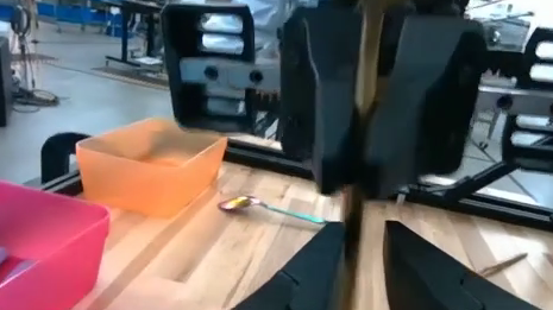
In which lateral direction, left or right, does the spoon seen at <242, 201> sit relative to the gripper? Use a full sentence.
Relative to the gripper, the spoon seen at <242, 201> is on the left.
tool tip to the pink bin seen at <49, 227>, distance please
Use a full sentence.
From the fingertips, the distance to the pink bin seen at <49, 227> comes to 34 centimeters.
Approach-axis distance from fingertips to the spoon seen at <242, 201>, please. Use a full sentence.
The fingertips would draw level with the spoon seen at <242, 201> after a forward move of 37 centimeters.
